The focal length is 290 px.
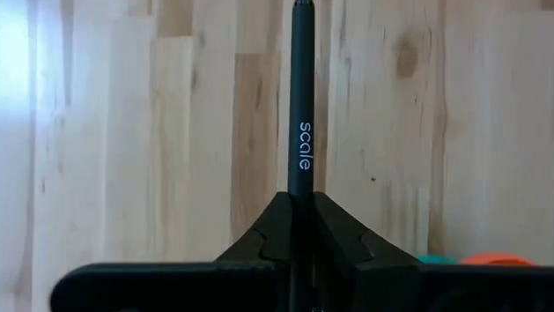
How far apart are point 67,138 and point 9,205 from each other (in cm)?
10.5

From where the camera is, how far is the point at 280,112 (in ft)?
0.85

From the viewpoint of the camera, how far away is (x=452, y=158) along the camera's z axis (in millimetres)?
233

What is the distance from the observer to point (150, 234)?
0.28m

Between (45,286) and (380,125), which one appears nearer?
(380,125)

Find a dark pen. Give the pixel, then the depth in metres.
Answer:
(302, 101), 0.102 metres

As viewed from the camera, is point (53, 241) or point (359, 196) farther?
point (53, 241)

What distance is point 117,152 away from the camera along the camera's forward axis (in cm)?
28.8

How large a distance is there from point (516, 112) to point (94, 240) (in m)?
0.41

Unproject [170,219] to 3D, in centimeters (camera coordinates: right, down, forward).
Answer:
(-10.4, 6.3, 27.9)

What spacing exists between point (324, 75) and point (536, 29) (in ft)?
0.55

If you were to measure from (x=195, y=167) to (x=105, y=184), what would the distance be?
0.10 metres

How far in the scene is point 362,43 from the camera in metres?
0.24

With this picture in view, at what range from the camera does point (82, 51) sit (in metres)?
0.29

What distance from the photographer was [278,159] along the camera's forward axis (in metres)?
0.26

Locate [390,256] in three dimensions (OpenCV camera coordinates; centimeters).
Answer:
(2.4, 2.1, 6.0)

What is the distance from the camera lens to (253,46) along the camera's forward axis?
26.2cm

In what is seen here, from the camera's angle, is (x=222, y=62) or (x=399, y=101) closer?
(x=399, y=101)
